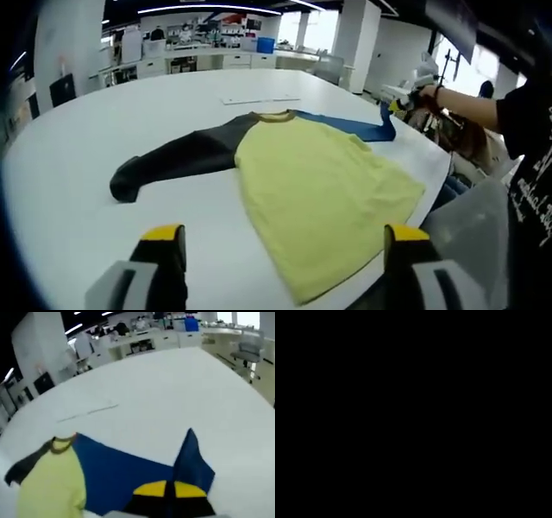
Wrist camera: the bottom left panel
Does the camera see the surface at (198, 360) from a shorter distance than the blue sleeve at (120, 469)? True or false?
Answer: False.
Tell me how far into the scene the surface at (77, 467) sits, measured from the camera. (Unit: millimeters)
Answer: 269 millimeters.
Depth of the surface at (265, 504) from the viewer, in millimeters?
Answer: 92 millimeters.
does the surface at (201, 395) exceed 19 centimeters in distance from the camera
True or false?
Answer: True.
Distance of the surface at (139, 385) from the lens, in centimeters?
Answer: 49.6 centimeters.
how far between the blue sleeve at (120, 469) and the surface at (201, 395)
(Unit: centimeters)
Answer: 29.2 centimeters.
